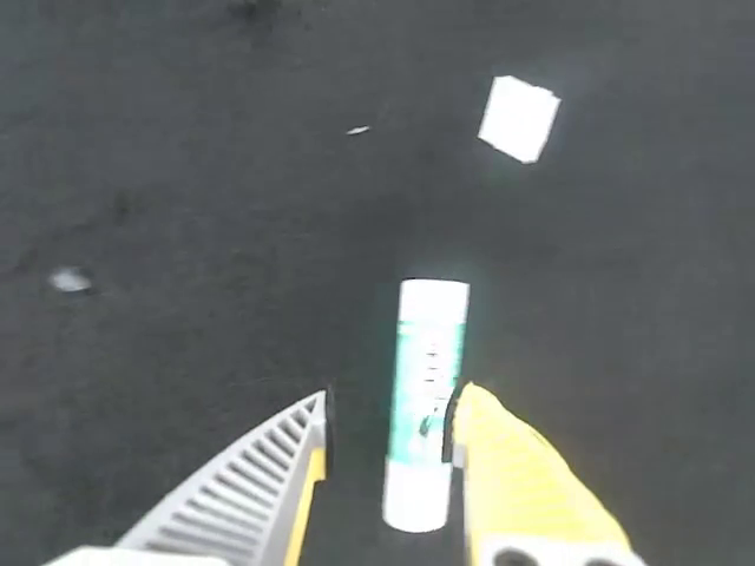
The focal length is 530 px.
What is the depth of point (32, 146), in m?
0.16
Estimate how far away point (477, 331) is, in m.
0.20
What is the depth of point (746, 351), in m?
0.23
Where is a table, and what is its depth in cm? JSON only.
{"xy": [177, 177], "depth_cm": 16.5}
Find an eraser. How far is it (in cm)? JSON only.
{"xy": [519, 117], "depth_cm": 19.0}
